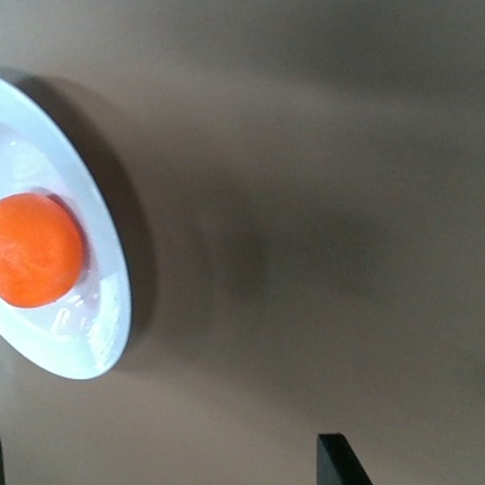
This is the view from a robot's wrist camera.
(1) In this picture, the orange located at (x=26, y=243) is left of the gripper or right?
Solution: Left.
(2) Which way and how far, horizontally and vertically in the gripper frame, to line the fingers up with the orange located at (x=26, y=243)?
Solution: 90 millimeters left; 45 millimeters up.
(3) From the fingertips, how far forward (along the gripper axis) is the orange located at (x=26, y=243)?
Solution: Roughly 163 millimeters.
